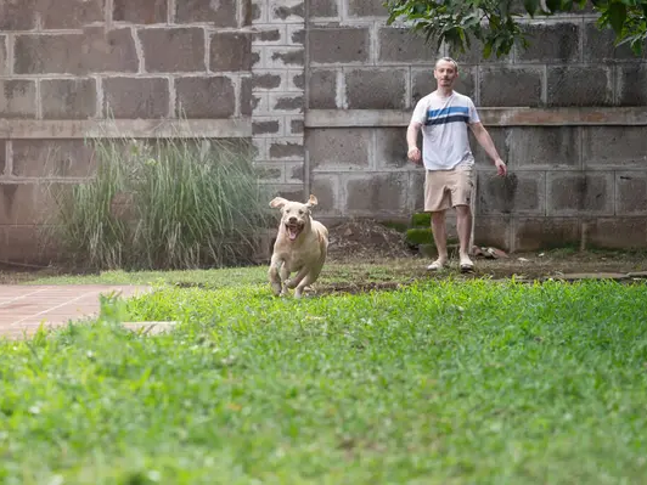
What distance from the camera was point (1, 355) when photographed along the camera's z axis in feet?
27.9

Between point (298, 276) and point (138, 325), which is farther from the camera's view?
point (298, 276)

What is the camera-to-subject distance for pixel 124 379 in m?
7.44

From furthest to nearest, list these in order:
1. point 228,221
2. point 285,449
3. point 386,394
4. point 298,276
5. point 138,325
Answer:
point 228,221 → point 298,276 → point 138,325 → point 386,394 → point 285,449

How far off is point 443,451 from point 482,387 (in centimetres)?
151

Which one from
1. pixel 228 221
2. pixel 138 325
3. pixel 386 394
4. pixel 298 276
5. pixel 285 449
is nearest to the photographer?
pixel 285 449

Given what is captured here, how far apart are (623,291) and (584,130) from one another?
8.20m

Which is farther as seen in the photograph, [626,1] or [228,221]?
[228,221]

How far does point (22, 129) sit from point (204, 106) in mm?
2032

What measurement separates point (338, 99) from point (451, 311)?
10472 millimetres

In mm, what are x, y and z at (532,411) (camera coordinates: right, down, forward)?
(722, 585, 6939)

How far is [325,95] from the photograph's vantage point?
21923 mm

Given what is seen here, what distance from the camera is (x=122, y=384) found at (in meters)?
7.22

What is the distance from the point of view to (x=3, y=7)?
22320 millimetres

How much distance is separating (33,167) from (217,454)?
1682 centimetres

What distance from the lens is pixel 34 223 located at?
72.6 ft

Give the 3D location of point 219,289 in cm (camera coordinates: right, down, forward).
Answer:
(-80, 36, 1536)

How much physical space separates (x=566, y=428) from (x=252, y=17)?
51.3ft

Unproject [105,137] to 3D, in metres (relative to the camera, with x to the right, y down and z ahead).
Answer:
(-2.38, -1.14, 21.91)

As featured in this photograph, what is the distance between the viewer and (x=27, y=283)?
1749 cm

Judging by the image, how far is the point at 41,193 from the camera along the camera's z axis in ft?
72.5

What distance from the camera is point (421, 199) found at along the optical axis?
21.9m
